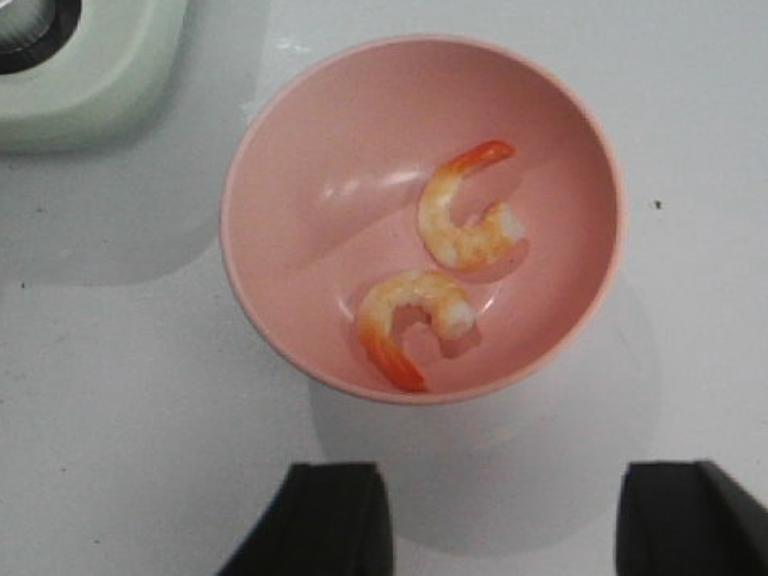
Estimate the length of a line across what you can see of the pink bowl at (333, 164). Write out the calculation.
Actual size ≈ 13.2 cm
Opposite edges: (222, 219), (621, 219)
Size in pixels = 621 - 222 = 399 px
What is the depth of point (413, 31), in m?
0.361
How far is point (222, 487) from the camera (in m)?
0.296
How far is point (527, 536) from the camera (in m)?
0.291
